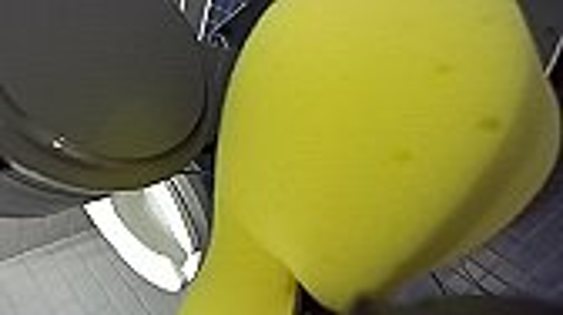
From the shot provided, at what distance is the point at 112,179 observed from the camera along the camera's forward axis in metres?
0.139

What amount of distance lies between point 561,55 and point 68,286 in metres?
1.476

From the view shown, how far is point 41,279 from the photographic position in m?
1.092

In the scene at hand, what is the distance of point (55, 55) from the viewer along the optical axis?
0.482 ft

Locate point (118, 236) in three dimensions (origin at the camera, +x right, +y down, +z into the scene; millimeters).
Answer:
(-443, 218, 835)

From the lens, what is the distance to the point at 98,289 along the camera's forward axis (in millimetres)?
1098

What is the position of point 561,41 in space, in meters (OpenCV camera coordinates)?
(0.358, -0.147, 0.361)

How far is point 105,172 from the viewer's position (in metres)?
0.137

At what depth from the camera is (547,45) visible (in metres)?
0.368

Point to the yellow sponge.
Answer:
[377, 142]

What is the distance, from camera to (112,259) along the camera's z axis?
1185mm

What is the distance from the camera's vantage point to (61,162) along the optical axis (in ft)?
0.413
